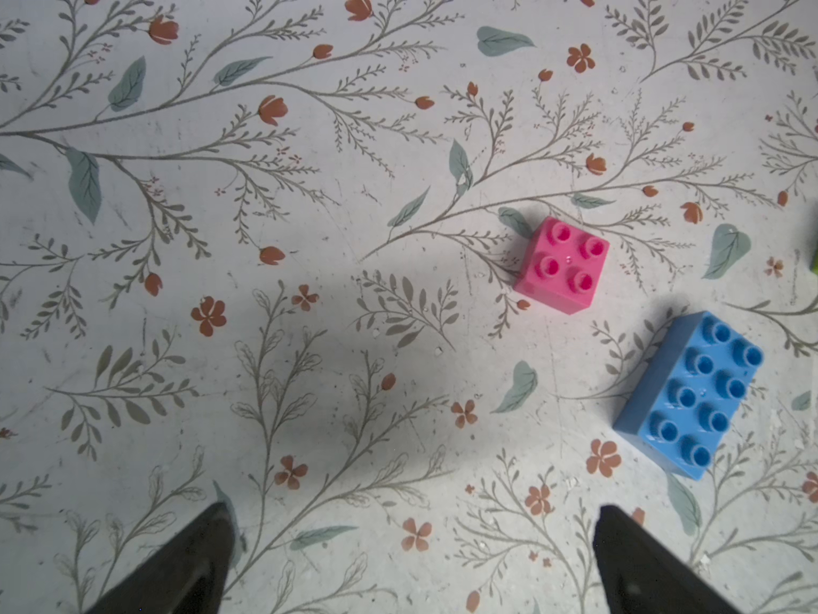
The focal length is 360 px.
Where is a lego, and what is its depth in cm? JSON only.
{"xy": [564, 261], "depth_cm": 16.2}
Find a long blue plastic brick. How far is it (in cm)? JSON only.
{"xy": [681, 408], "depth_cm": 15.2}
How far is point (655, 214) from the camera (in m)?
0.190
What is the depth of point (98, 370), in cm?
16.6
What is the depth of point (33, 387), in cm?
16.4
